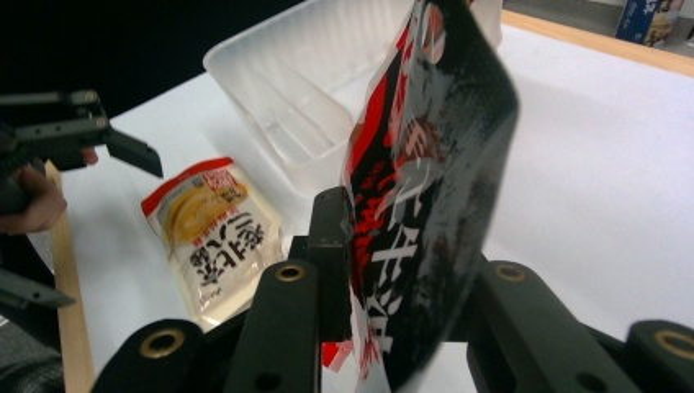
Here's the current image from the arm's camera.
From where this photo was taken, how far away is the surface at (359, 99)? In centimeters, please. roughly 37.3 centimeters
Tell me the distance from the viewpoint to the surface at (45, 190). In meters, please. roughly 0.261 meters
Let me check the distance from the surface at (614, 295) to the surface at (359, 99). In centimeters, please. roughly 27.2 centimeters
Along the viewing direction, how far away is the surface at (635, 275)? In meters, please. roughly 0.209 meters
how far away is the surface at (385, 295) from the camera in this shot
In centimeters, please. roughly 8.0 centimeters
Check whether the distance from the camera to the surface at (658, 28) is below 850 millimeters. no
